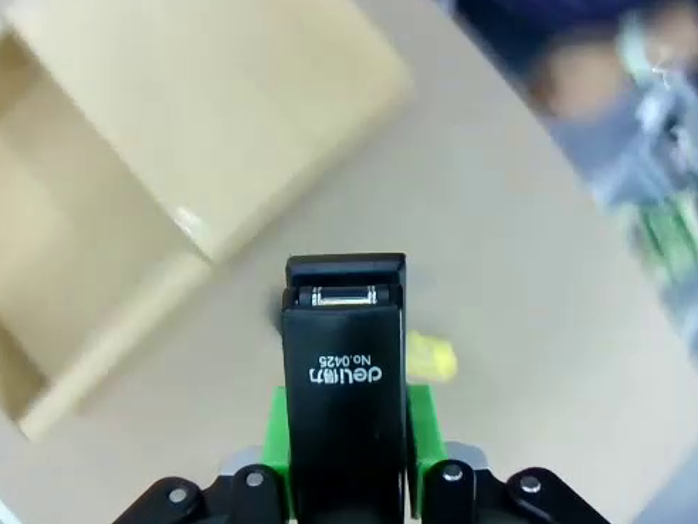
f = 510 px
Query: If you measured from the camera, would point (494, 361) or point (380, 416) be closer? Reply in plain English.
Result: Between point (380, 416) and point (494, 361), the nearer to the camera turns out to be point (380, 416).
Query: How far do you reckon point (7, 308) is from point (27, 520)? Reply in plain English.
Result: The estimated distance from point (27, 520) to point (7, 308) is 197 mm.
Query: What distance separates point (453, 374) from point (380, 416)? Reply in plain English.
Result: The vector from point (453, 374) to point (380, 416) has a length of 311 mm.
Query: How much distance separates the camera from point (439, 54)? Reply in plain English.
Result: The distance from the camera to point (439, 54) comes out to 416 mm.
